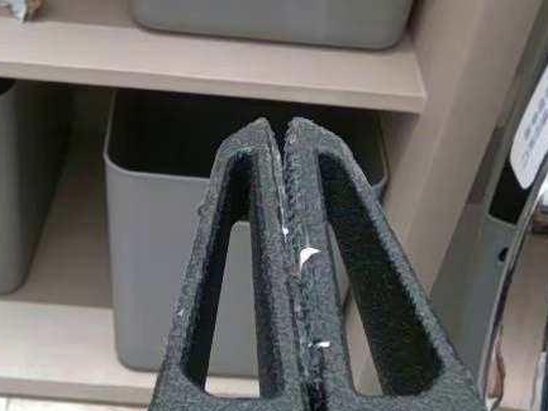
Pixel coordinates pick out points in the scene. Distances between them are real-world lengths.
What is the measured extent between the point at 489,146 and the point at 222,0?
0.827 ft

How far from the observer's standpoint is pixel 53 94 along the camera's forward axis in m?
1.00

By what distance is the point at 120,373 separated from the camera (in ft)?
3.09

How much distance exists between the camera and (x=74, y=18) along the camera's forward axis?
0.71 meters

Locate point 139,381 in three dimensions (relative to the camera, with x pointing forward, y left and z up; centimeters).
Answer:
(93.3, 15.8, -20.2)

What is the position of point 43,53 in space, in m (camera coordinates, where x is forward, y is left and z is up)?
(0.666, 0.195, 0.127)

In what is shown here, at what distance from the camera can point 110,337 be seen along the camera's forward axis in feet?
3.19

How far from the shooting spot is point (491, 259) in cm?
51.2

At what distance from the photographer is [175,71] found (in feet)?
2.21

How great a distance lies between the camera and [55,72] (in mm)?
662

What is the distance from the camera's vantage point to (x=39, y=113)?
932 millimetres

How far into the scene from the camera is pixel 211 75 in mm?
676

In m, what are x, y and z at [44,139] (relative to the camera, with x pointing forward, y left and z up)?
(0.987, 0.287, 0.081)

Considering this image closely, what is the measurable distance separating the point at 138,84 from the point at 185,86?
0.129 ft
